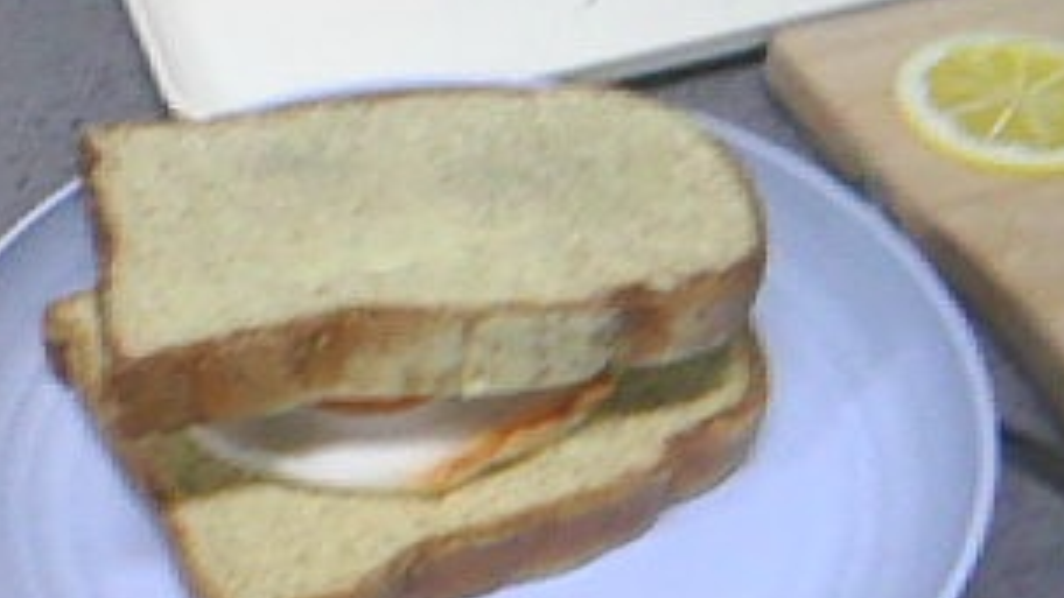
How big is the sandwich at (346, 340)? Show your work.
True span ≈ 15.0 cm
Opposite edges: (109, 448), (737, 165)
Apparent span = √((737 − 109)² + (448 − 165)²) = 689 px
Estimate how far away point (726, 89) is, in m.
0.475
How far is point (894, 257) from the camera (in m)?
0.380
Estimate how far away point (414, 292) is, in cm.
33.6
